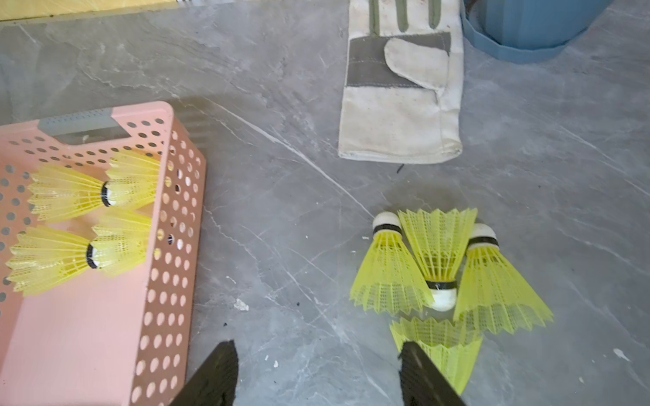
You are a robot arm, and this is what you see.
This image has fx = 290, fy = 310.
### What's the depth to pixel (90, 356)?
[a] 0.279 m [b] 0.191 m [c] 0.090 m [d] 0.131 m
a

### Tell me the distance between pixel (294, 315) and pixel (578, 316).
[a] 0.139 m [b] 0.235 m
b

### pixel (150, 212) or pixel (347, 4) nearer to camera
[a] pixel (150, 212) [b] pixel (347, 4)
a

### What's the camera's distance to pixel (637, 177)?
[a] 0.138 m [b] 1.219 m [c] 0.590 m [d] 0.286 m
d

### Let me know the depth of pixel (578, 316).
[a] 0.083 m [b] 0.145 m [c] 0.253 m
c

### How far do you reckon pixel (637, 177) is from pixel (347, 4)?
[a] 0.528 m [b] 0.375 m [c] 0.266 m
b

